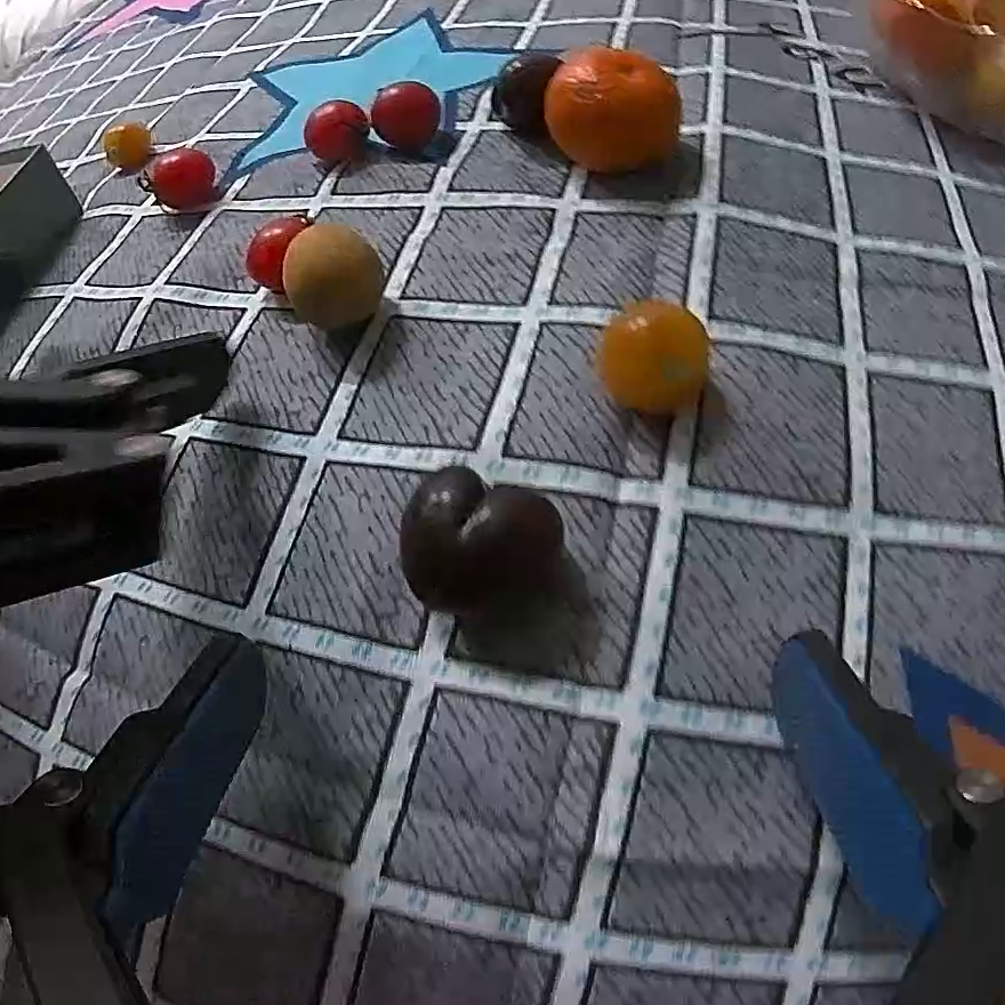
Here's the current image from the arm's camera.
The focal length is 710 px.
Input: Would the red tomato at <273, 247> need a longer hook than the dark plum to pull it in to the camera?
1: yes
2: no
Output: 1
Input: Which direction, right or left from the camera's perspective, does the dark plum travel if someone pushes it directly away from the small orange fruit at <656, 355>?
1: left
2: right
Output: 1
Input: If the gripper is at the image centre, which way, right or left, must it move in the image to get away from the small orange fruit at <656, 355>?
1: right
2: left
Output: 2
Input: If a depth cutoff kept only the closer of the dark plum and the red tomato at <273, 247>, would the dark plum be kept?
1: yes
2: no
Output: 1
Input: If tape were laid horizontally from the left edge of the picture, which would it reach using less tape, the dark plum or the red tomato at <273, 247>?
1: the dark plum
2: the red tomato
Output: 2
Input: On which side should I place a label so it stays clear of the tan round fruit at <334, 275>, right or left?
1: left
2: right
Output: 2
